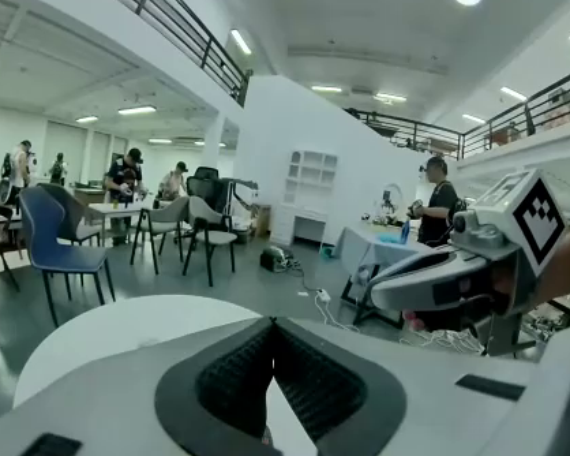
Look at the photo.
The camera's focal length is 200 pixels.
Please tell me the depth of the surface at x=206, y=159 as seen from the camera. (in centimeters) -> 376.7 cm
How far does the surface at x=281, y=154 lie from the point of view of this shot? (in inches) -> 166.7 in
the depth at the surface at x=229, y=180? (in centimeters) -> 325.4 cm
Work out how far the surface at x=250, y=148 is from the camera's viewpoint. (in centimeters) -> 438.3 cm
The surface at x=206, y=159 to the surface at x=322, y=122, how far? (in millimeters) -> 2524 mm
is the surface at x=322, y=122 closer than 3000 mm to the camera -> no
